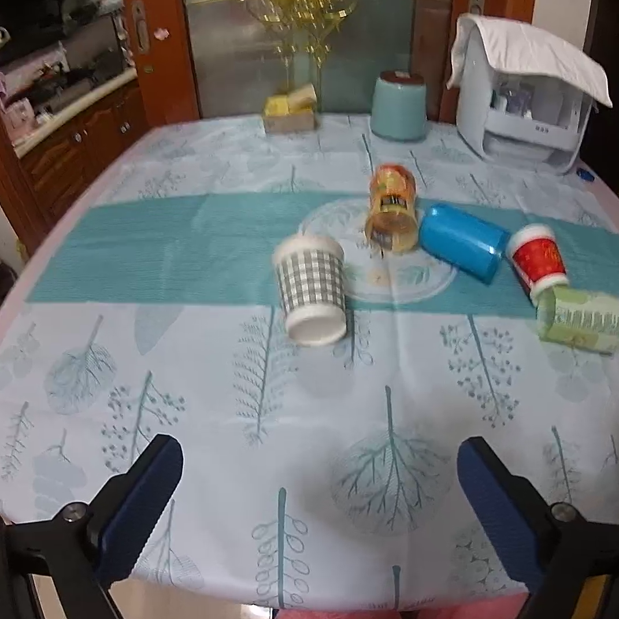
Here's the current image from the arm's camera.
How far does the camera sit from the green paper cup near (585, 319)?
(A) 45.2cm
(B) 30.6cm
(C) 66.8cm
(B) 30.6cm

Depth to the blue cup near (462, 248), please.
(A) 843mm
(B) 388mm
(B) 388mm

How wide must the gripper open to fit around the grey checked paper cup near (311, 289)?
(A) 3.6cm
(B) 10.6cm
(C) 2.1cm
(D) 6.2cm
(D) 6.2cm

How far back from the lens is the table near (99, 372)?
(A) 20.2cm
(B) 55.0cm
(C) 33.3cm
(C) 33.3cm

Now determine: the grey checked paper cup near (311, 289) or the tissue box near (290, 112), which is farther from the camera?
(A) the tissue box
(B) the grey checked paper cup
(A) the tissue box

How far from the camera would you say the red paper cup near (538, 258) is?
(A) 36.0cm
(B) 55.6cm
(A) 36.0cm

